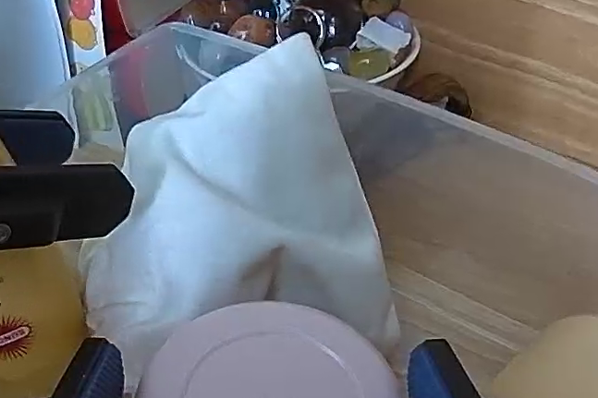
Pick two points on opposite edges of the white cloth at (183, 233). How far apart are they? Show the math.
Actual size ≈ 9.2 cm
Edges: (81, 258), (361, 190)
Size in the image = √((361 − 81)² + (258 − 190)²) = 288 px
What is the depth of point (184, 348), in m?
0.124
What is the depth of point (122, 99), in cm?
21.3
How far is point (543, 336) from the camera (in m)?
0.133
